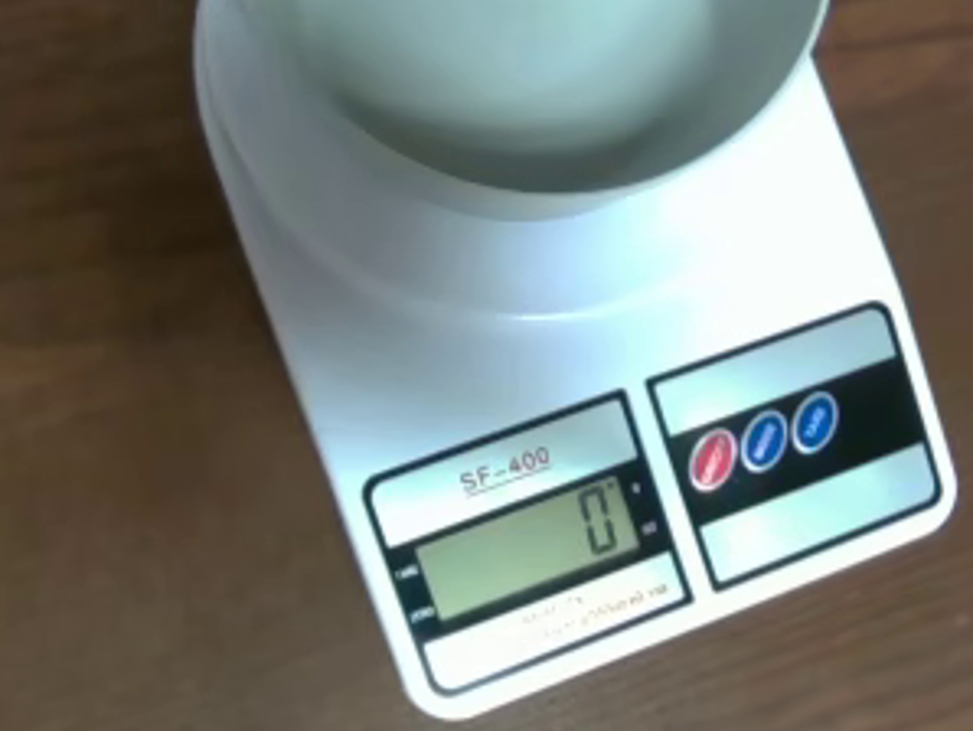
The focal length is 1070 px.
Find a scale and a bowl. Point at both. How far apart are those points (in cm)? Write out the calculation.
Scale: pixel (556, 334), depth ≈ 25.5 cm
Bowl: pixel (520, 40), depth ≈ 24.4 cm
Gap across the image ≈ 6.7 cm
Depth gap = 25.5 - 24.4 = 1.1 cm
Straight-line distance = sqrt(gap across the image^2 + depth gap^2) = sqrt(6.7^2 + 1.1^2) = 6.8 cm
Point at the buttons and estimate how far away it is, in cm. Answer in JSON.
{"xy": [762, 442], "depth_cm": 26.6}
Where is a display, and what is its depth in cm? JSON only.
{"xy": [530, 536], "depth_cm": 25.5}
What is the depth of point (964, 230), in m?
0.301
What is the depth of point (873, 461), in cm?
27.2
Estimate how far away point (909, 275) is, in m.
0.297
